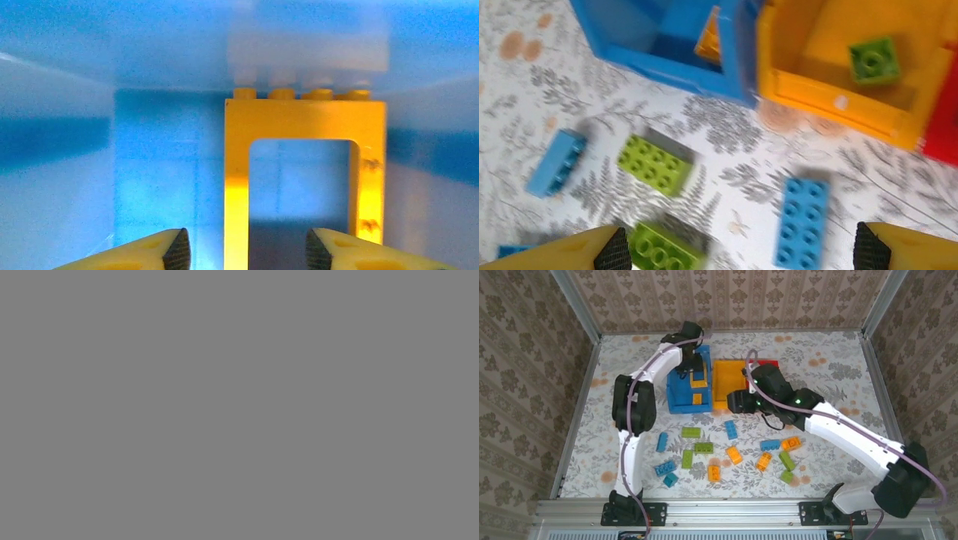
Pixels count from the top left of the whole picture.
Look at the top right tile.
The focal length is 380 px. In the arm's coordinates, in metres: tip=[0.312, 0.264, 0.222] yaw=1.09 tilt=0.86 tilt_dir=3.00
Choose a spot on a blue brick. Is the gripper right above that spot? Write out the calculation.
Blue brick: at (802, 222)
Spot straight below the gripper: (842, 239)
Error right in the image: about -0.024 m
Error up in the image: about 0.012 m
Image right, in the arm's axes = (cos(yaw), sin(yaw)) = (cos(1.09), sin(1.09)) = (0.462, 0.887)
Image up, in the arm's axes = (-sin(yaw), cos(yaw)) = (-0.887, 0.462)
Move = error right * image right + error up * image up = -0.024 * (0.462, 0.887) + 0.012 * (-0.887, 0.462) = (-0.022, -0.016) m
Goal = tip + move = (0.312, 0.264) + (-0.022, -0.016) = (0.290, 0.248) m
Length of the move = sqrt((-0.022)^2 + (-0.016)^2) = 0.027 m
Lined up (within 0.02 m)? 0.027 >= 0.02, so no
